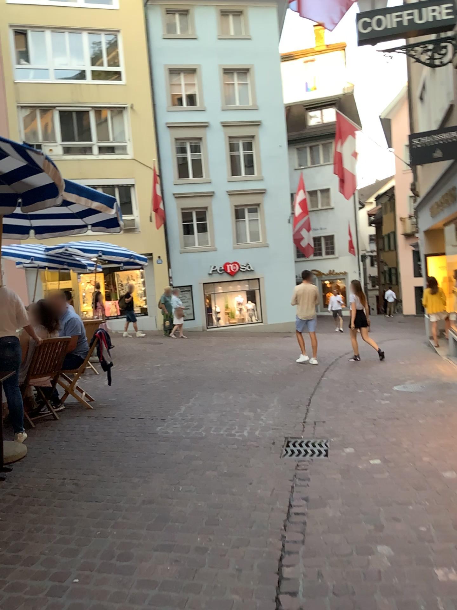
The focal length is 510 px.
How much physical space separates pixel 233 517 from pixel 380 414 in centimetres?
237

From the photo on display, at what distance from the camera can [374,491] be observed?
317cm

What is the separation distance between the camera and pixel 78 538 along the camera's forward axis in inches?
108

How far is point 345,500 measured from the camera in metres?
3.07

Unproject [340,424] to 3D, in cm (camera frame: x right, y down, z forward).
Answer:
(104, 116, 469)

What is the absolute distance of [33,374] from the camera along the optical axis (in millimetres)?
4898

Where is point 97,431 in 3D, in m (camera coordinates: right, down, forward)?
(-1.21, 1.24, 4.73)

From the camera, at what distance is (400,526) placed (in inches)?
106

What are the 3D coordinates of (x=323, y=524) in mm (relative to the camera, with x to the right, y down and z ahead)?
(529, 1240, 2791)

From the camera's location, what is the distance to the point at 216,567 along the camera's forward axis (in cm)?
245

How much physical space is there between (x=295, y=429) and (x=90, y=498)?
2066mm

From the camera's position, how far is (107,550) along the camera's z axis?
261cm

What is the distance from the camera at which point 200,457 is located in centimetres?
396

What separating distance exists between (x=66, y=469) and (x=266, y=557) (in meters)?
1.86

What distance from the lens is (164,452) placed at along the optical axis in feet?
13.4
